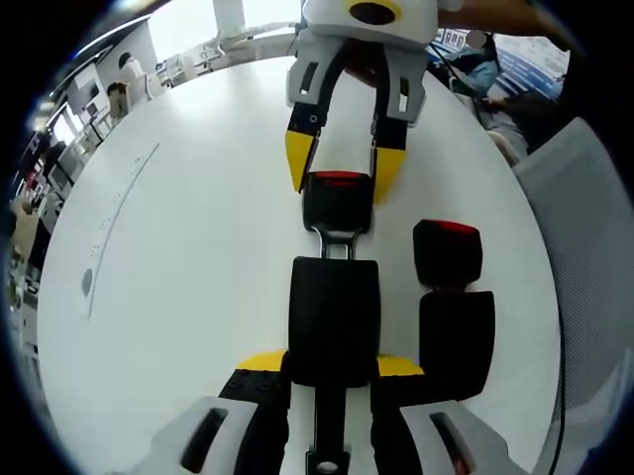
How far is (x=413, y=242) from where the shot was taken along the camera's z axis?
14.4 centimetres

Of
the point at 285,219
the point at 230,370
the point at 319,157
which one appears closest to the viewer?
the point at 230,370

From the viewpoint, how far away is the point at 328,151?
0.194m

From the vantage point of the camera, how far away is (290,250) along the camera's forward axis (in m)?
0.152

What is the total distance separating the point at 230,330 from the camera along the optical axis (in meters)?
0.128

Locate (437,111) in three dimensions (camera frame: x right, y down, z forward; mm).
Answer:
(186, -228, 245)

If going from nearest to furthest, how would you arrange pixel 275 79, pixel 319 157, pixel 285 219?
pixel 285 219 < pixel 319 157 < pixel 275 79

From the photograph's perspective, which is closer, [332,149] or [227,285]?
[227,285]

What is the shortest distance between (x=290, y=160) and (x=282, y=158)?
0.191ft

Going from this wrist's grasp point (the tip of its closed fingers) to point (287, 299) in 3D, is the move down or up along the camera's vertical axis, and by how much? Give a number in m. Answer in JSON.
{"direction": "up", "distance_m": 0.026}

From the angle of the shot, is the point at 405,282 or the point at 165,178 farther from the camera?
the point at 165,178

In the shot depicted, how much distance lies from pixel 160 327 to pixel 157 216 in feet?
0.386

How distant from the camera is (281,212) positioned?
0.165m

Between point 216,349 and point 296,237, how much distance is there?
0.102m

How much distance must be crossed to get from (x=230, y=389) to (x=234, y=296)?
0.256ft

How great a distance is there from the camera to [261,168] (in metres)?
0.186

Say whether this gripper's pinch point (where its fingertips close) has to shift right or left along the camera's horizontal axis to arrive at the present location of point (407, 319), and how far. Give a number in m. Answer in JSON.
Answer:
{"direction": "right", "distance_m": 0.055}

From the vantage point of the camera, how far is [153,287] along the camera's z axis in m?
0.138

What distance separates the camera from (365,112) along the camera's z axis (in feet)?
0.751

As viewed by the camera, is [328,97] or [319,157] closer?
[328,97]

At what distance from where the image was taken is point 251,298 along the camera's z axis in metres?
0.138

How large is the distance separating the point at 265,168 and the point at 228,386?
0.181m

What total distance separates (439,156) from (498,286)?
0.155 meters

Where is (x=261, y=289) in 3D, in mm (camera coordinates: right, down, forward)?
(-43, 27, 140)

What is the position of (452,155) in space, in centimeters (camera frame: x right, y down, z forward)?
(15.7, -11.7, 20.0)

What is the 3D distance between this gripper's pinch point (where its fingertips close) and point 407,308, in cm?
6.2

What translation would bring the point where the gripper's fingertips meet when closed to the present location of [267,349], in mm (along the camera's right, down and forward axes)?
(-40, 6, 8)
